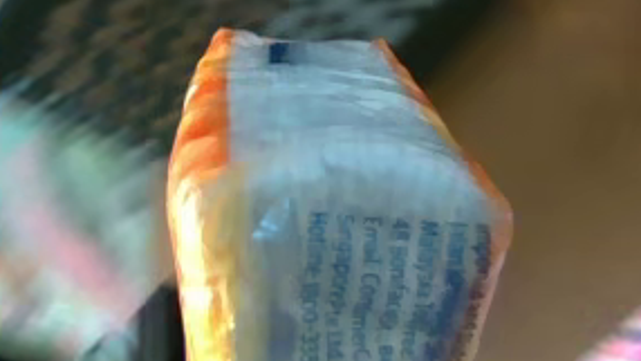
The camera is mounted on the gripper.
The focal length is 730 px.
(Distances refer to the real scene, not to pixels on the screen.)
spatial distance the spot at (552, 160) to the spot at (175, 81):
9.4 in
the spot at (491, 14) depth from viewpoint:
19.7 in
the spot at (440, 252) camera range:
2.4 in
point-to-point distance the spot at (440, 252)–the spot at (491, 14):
18.4 in
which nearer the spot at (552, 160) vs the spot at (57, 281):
The spot at (552, 160)
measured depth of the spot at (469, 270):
2.4 in
